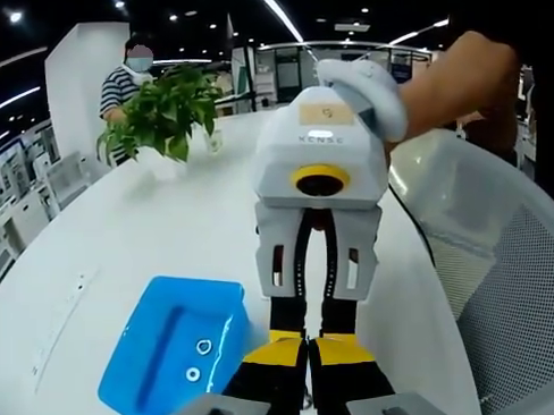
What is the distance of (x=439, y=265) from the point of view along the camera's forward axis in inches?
11.36

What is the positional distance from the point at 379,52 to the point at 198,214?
21.210ft

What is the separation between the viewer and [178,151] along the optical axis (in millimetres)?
603

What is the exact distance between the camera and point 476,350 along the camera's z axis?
161 mm

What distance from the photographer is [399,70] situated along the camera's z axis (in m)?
4.84

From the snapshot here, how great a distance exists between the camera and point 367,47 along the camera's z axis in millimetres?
4798

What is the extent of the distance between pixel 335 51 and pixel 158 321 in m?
6.54

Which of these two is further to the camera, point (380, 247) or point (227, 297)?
point (380, 247)

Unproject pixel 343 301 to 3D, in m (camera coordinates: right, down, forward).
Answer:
(0.040, 0.058, 0.136)

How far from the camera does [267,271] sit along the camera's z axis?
0.497ft

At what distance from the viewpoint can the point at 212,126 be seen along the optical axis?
0.69 metres

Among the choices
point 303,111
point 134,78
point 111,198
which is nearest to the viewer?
point 303,111

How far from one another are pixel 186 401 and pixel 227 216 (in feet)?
1.11

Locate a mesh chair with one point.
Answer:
(529,298)

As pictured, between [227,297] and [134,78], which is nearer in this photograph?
[227,297]

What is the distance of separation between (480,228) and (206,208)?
500mm

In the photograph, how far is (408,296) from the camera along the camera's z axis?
0.793 ft

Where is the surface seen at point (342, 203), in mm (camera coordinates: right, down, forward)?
(39, -3, 141)
